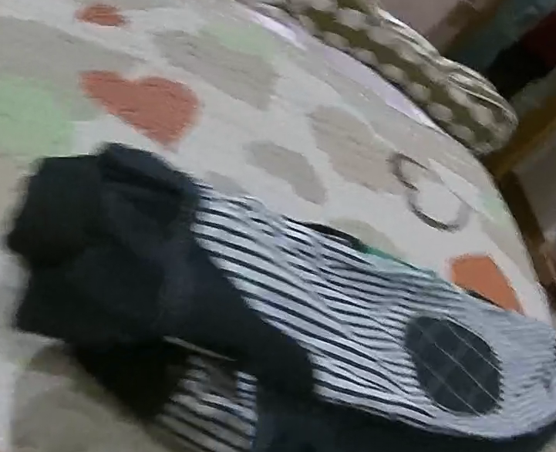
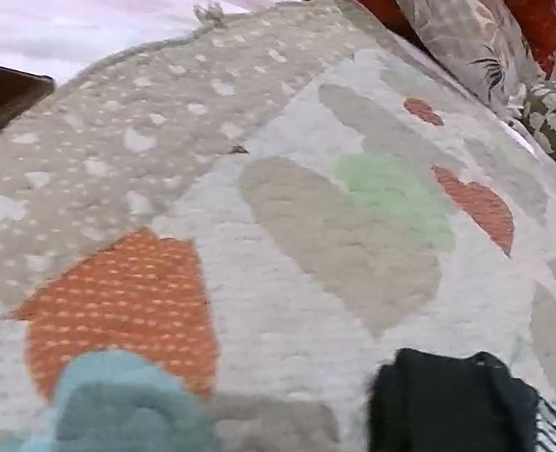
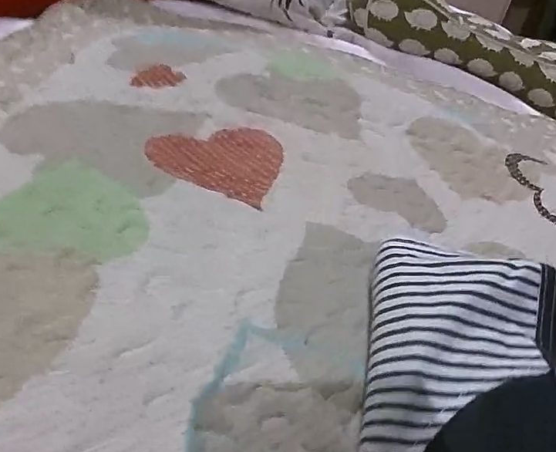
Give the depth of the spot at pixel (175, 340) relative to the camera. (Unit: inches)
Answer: 7.6in
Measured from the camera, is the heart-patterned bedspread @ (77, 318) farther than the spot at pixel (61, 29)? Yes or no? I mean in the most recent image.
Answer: no
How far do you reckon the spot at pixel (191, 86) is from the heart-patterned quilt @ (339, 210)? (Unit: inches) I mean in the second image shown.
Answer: 4.8in
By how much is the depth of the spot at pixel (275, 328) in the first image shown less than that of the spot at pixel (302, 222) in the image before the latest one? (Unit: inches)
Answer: 1.7in
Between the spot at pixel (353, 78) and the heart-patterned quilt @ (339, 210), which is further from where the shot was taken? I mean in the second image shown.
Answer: the spot at pixel (353, 78)
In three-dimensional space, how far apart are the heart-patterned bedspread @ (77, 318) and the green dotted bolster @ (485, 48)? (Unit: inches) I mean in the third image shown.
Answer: 24.6in
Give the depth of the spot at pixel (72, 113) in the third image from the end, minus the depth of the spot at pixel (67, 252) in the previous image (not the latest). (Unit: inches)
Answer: 4.8in
